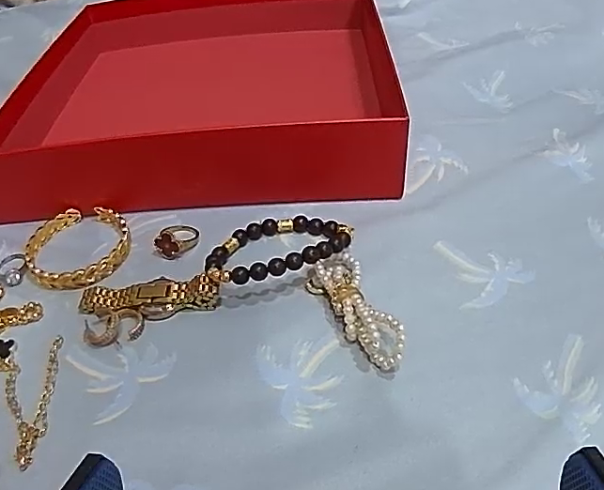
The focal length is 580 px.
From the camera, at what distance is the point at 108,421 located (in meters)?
0.215

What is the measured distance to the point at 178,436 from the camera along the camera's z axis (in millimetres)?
209

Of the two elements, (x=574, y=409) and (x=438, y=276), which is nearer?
(x=574, y=409)

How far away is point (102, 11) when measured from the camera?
1.506ft

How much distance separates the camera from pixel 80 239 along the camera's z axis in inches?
11.79

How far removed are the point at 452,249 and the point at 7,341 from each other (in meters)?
0.219

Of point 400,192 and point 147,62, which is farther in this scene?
point 147,62

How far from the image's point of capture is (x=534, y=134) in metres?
0.356

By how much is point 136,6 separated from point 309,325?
0.353 metres

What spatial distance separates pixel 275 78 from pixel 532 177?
20.0 cm

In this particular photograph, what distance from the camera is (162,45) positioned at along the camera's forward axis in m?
0.480

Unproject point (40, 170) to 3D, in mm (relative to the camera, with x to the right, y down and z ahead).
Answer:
(-141, -42, 290)

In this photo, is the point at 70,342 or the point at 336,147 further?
the point at 336,147

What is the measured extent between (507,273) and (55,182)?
238 mm

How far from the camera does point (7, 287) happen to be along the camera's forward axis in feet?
0.905

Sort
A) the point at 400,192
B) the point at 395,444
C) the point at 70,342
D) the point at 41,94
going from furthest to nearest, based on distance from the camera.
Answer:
1. the point at 41,94
2. the point at 400,192
3. the point at 70,342
4. the point at 395,444

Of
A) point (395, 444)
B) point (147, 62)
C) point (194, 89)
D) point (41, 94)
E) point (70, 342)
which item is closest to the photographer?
point (395, 444)

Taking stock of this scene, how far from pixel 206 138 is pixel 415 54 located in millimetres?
226

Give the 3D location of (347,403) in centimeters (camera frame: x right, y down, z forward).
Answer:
(1.7, 6.1, 21.8)

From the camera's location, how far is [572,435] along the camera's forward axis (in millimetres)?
197

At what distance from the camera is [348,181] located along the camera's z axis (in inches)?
11.84

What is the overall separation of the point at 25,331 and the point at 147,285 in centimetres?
6.5

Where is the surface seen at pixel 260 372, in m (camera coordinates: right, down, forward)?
(-0.017, 0.051, 0.231)
